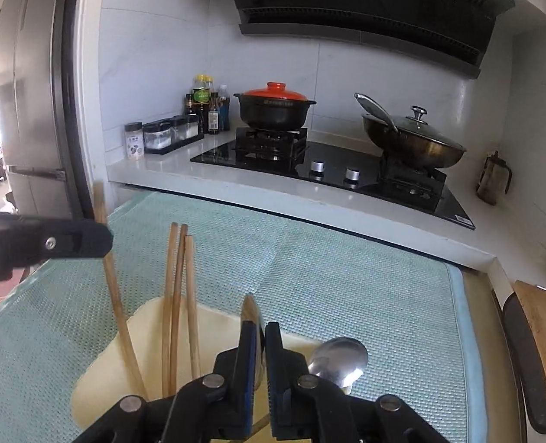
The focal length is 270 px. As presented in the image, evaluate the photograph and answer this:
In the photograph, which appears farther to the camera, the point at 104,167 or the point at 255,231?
the point at 104,167

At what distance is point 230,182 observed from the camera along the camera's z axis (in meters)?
0.569

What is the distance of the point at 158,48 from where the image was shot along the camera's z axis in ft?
2.340

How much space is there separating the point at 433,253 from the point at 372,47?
0.778 meters

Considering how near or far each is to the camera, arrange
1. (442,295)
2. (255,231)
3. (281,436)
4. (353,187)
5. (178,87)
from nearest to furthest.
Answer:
(281,436)
(442,295)
(255,231)
(353,187)
(178,87)

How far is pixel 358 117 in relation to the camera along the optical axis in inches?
36.76

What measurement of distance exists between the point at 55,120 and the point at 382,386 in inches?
39.98

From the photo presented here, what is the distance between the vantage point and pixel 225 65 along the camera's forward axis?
980mm

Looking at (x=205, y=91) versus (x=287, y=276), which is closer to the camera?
(x=287, y=276)

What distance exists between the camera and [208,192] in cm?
59.1

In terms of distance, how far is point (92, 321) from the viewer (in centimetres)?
28.6

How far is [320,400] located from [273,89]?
788mm

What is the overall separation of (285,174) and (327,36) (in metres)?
0.594

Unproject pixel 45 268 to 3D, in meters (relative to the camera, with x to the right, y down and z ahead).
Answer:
(-0.425, 0.072, 0.357)

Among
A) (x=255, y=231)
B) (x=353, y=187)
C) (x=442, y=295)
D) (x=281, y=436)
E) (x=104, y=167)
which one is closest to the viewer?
(x=281, y=436)

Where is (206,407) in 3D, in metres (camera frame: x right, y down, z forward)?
(-0.018, 0.052, 0.060)

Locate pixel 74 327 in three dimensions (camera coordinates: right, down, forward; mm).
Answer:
(-274, 137, 270)

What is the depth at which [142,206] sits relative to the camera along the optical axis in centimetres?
57.0

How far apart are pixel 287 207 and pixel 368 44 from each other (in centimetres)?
72.9

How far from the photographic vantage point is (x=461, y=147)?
1.860 feet

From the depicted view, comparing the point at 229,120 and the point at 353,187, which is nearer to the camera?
the point at 353,187

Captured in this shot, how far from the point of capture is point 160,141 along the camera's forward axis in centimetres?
74.0

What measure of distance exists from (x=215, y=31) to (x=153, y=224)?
92.7 centimetres
